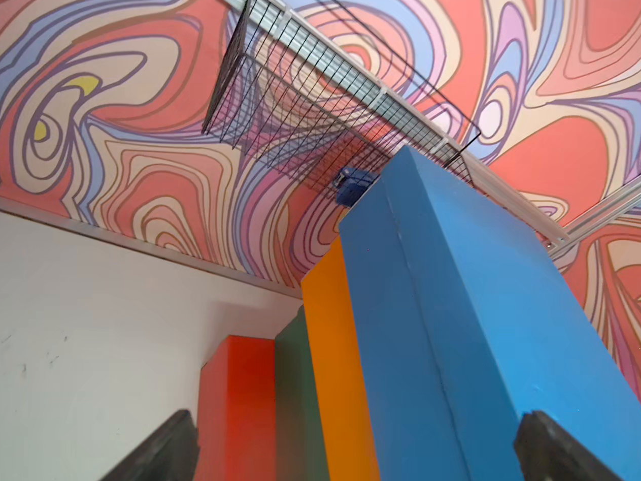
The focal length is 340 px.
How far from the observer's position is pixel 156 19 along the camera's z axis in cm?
43.4

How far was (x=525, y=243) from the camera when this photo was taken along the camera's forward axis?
0.350 metres

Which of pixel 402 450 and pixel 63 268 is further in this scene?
pixel 63 268

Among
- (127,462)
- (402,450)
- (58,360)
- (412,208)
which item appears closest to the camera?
(127,462)

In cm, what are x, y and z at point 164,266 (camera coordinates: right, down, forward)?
(-27.9, 4.4, 65.3)

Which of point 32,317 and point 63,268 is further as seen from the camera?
point 63,268

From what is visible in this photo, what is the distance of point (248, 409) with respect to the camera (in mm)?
466

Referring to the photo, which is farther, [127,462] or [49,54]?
[49,54]

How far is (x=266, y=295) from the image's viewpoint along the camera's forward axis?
741 mm

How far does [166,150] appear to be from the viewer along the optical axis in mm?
556

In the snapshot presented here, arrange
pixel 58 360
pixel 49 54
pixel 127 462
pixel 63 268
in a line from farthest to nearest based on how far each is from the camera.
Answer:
pixel 63 268
pixel 58 360
pixel 49 54
pixel 127 462

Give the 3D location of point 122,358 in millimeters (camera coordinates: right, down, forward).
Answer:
(-285, 162, 533)

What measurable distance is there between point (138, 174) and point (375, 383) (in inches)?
19.71

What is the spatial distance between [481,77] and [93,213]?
675mm

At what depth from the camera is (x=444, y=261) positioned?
245 mm

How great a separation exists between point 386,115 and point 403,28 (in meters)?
0.107

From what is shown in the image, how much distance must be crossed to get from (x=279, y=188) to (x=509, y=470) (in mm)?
523

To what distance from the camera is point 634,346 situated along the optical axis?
0.573 m

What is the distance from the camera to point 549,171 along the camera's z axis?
62.2cm

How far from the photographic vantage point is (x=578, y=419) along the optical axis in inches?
8.23

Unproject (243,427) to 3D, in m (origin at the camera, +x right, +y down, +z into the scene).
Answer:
(-0.095, 0.224, 0.451)

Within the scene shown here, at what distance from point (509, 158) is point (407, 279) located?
1.521ft

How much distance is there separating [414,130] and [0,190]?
645 millimetres
